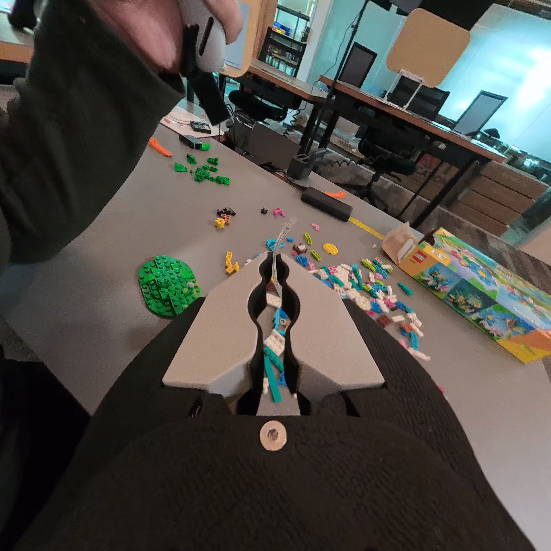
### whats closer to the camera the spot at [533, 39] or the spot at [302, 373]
The spot at [302, 373] is nearer.

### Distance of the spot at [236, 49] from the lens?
It's 60.8 centimetres away.

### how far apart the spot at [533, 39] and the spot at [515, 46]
Roughly 12.4 centimetres in a straight line.

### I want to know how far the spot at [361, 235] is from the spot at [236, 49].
I'd say 58.8 centimetres.

